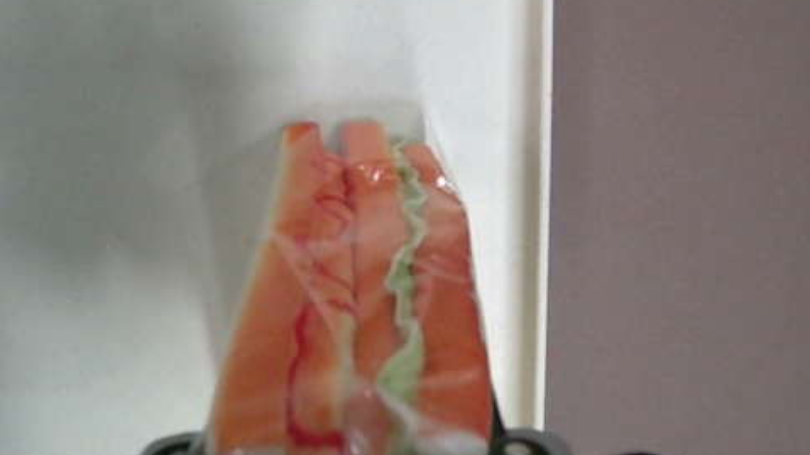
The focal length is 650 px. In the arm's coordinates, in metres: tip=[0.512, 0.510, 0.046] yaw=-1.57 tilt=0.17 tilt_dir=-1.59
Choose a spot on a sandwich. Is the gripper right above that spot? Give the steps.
Sandwich: pixel (354, 322)
Where the gripper would land: (370, 392)
Error right in the picture: about -0.004 m
Error up in the picture: about 0.023 m
Picture right, in the arm's axes = (cos(yaw), sin(yaw)) = (cos(-1.57), sin(-1.57)) = (0.001, -1.000)
Picture up, in the arm's axes = (-sin(yaw), cos(yaw)) = (1.000, 0.001)
Move = error right * picture right + error up * picture up = -0.004 * (0.001, -1.000) + 0.023 * (1.000, 0.001) = (0.023, 0.004) m
Target = tip + move = (0.512, 0.510) + (0.023, 0.004) = (0.535, 0.514) m
Length of the move = sqrt(0.023^2 + 0.004^2) = 0.023 m
Lined up (within 0.02 m)? 0.023 >= 0.02, so no
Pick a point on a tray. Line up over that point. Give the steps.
Tray: pixel (66, 14)
Where the gripper would land: (370, 392)
Error right in the picture: about -0.077 m
Error up in the picture: about 0.095 m
Picture right, in the arm's axes = (cos(yaw), sin(yaw)) = (cos(-1.57), sin(-1.57)) = (0.001, -1.000)
Picture up, in the arm's axes = (-sin(yaw), cos(yaw)) = (1.000, 0.001)
Move = error right * picture right + error up * picture up = -0.077 * (0.001, -1.000) + 0.095 * (1.000, 0.001) = (0.095, 0.077) m
Target = tip + move = (0.512, 0.510) + (0.095, 0.077) = (0.607, 0.587) m
Length of the move = sqrt(0.095^2 + 0.077^2) = 0.122 m
Lined up before moving (within 0.02 m)? 0.122 >= 0.02, so no
